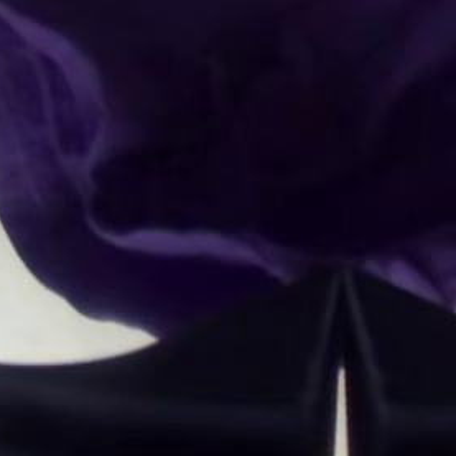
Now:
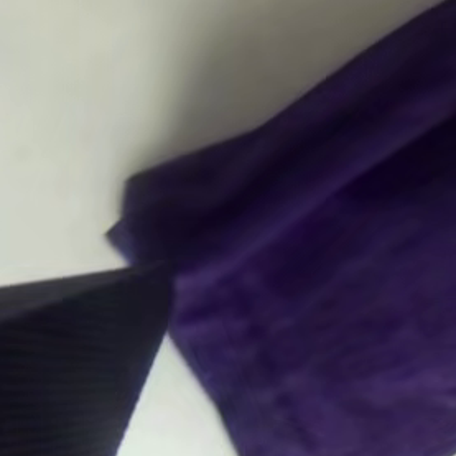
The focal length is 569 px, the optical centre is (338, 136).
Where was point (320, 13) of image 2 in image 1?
out of view
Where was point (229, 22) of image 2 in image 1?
out of view
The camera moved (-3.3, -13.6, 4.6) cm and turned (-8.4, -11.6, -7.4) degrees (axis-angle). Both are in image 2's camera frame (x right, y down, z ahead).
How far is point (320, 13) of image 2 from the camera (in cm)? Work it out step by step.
In image 1: out of view, so can't triangulate
Depth by eye: about 20.2 cm
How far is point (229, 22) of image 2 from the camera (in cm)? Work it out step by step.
In image 1: out of view, so can't triangulate
Depth by eye: about 19.6 cm
